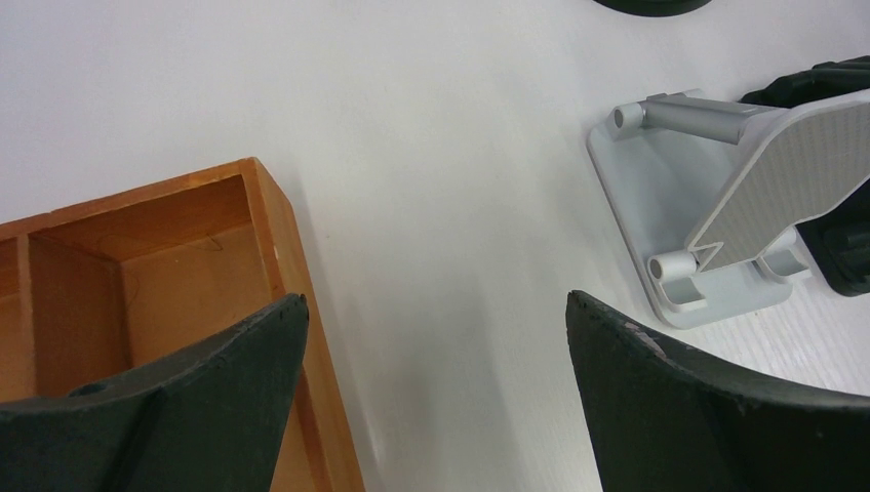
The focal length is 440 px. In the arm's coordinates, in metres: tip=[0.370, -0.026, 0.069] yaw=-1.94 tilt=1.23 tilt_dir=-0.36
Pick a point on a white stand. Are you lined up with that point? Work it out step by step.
White stand: at (772, 158)
Spot straight below the gripper: (440, 330)
Error right in the image ≈ 0.102 m
Error up in the image ≈ 0.036 m
Image right, in the arm's axes = (cos(yaw), sin(yaw)) = (cos(-1.94), sin(-1.94)) = (-0.361, -0.933)
Image up, in the arm's axes = (-sin(yaw), cos(yaw)) = (0.933, -0.361)
Move = error right · image right + error up · image up = 0.102 · (-0.361, -0.933) + 0.036 · (0.933, -0.361) = (-0.003, -0.108) m
New position = tip + move = (0.370, -0.026) + (-0.003, -0.108) = (0.367, -0.134) m
Length of the move = √((-0.003)² + (-0.108)²) = 0.108 m
Lined up (within 0.02 m)? 0.108 ≥ 0.02, so no
